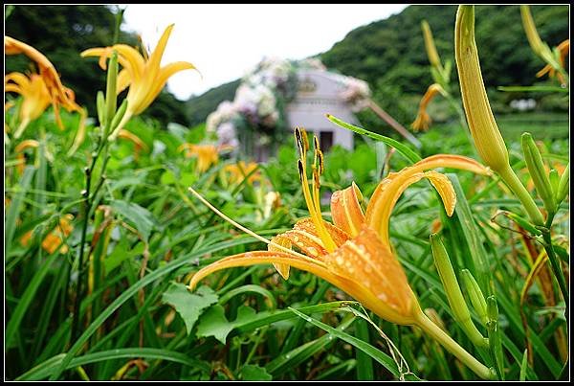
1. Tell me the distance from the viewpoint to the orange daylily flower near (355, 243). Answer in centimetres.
28.4 centimetres
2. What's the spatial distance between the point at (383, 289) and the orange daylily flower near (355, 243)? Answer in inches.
0.8 inches
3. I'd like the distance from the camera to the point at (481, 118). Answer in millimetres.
292 millimetres
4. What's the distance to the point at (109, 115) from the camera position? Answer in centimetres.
33.5 centimetres
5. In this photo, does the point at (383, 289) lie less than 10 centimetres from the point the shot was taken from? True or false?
false
